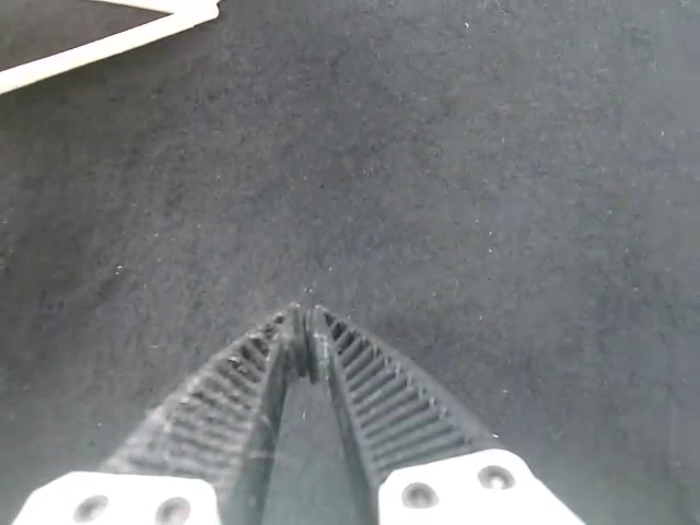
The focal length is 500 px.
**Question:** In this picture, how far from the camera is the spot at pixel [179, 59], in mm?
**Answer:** The depth is 192 millimetres.

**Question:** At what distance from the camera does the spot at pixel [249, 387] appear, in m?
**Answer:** Maybe 0.100 metres.

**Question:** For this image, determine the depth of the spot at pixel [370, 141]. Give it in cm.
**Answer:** I'd estimate 18.9 centimetres.

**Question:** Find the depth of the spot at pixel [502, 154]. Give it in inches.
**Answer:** Roughly 7.6 inches from the viewpoint.

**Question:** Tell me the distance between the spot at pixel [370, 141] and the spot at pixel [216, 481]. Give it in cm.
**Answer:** Around 13.9 centimetres, point to point.

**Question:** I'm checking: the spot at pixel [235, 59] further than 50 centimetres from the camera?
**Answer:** no

